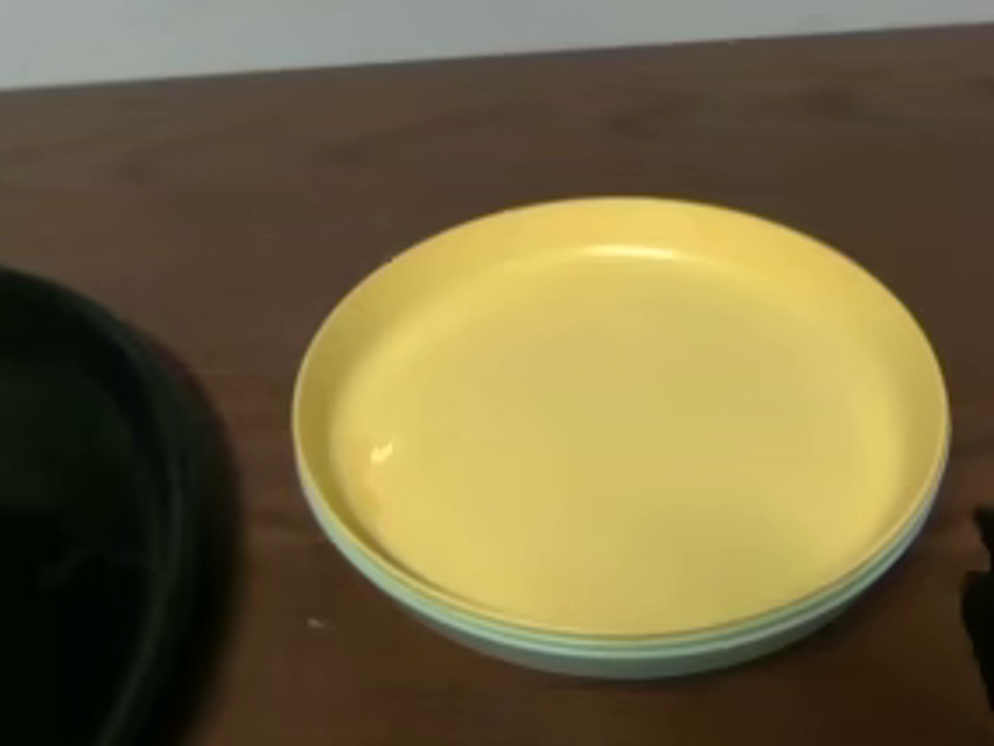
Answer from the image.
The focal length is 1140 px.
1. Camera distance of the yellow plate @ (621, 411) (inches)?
~14.0 inches
